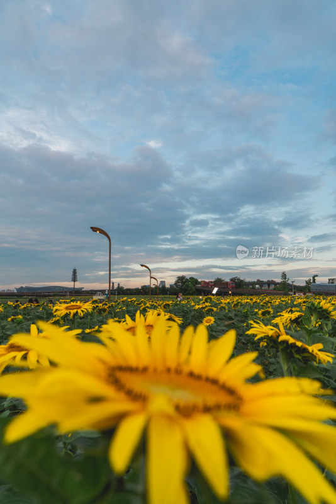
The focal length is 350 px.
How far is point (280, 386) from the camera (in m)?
0.318
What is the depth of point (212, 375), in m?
0.351
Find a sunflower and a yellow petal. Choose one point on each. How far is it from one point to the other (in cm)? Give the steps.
Sunflower: at (141, 321), depth: about 68.8 cm
Yellow petal: at (208, 451), depth: about 25.0 cm
Offset in the image plane: about 7.9 cm
Depth offset = 68.8 - 25.0 = 43.8 cm
Distance = sqrt(offset in the image plane^2 + depth offset^2) = sqrt(7.9^2 + 43.8^2) = 44.5 cm
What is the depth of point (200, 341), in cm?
37.4
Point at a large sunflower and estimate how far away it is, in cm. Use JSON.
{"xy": [72, 309], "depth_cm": 149.9}
